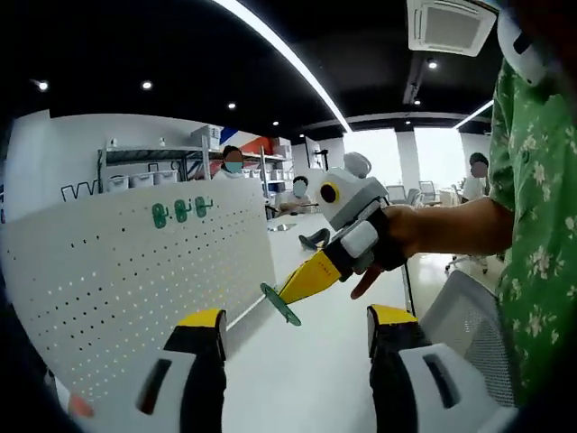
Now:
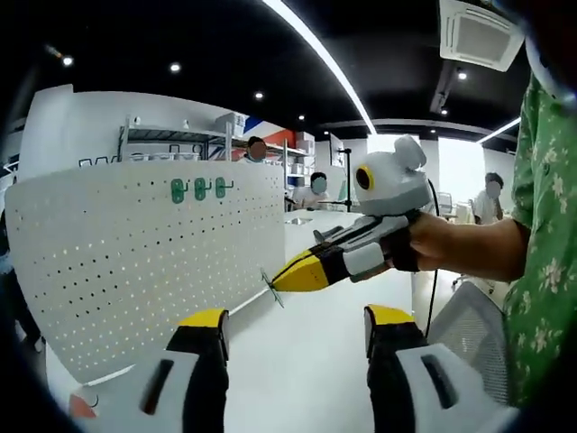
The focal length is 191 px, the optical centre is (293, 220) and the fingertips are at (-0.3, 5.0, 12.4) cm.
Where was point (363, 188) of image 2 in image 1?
[329, 201]
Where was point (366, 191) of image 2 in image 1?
[332, 204]
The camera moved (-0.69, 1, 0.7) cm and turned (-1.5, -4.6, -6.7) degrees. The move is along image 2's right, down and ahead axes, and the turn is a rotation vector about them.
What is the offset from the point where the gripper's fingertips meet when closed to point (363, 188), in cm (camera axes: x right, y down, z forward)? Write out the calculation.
Same point in image 1: (329, 201)
Lens distortion: too large to triangulate
Depth: about 18.5 cm
Right of the camera: about 7.2 cm
Down from the camera: about -3.4 cm
From the fingertips = (right, down, depth) - fingertips = (7.2, -3.4, 18.5) - (-0.3, 5.0, 12.4) = (7.5, -8.4, 6.1) cm
Between the fingers? no
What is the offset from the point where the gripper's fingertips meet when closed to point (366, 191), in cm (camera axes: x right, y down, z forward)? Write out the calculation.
Same point in image 1: (332, 204)
Lens distortion: too large to triangulate
Depth: about 18.3 cm
Right of the camera: about 7.4 cm
Down from the camera: about -3.0 cm
From the fingertips = (right, down, depth) - fingertips = (7.4, -3.0, 18.3) - (-0.3, 5.0, 12.4) = (7.7, -8.0, 5.9) cm
Between the fingers? no
